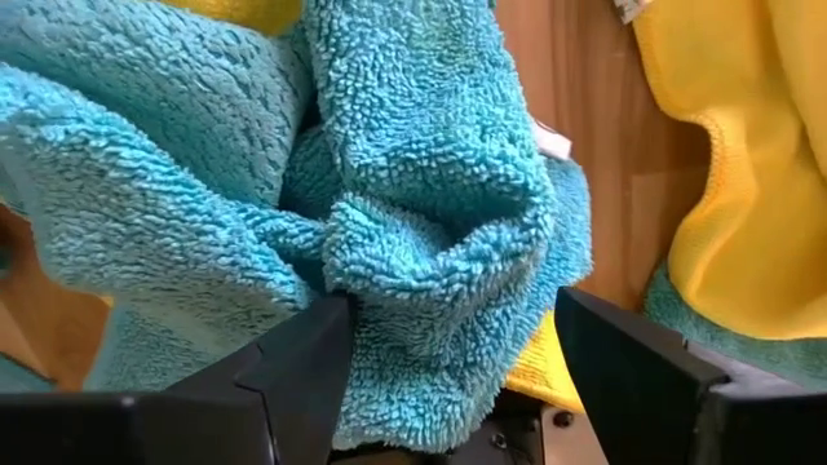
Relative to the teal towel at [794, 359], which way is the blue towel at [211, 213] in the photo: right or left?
left
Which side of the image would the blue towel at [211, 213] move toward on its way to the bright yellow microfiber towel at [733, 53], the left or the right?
right
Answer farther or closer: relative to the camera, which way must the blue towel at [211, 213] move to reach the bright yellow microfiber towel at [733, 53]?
farther
